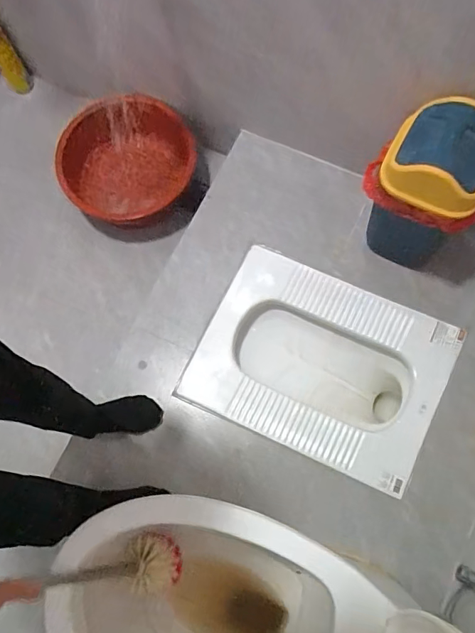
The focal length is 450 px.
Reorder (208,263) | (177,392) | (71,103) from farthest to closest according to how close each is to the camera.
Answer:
(71,103)
(208,263)
(177,392)

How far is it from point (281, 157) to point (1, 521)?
1063mm

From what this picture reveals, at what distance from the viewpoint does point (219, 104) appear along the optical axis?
131.3 centimetres

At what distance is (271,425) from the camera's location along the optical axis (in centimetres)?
103.4

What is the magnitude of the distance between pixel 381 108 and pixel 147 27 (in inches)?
22.98

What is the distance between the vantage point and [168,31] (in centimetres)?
117.1

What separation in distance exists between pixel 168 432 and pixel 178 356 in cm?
18.8

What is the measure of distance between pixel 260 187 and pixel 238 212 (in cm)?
8.9

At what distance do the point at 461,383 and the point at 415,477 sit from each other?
0.257 m

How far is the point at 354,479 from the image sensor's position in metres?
0.987

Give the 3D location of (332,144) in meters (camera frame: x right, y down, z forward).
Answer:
(0.264, -0.458, 1.310)

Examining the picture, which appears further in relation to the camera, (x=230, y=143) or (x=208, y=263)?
(x=230, y=143)

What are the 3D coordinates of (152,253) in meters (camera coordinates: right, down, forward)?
(-0.233, -0.162, 1.306)

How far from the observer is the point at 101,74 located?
139.7cm

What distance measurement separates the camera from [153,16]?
1132mm

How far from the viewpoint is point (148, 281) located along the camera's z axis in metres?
1.268

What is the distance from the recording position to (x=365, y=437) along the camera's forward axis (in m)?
1.023

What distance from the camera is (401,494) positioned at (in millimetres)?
961

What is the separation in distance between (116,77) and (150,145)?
8.62 inches

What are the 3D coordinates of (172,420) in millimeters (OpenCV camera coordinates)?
(-153, 254, 1055)

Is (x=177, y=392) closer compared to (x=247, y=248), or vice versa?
(x=177, y=392)

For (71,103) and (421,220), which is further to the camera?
(71,103)

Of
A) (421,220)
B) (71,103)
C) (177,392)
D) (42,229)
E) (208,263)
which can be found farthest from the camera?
(71,103)
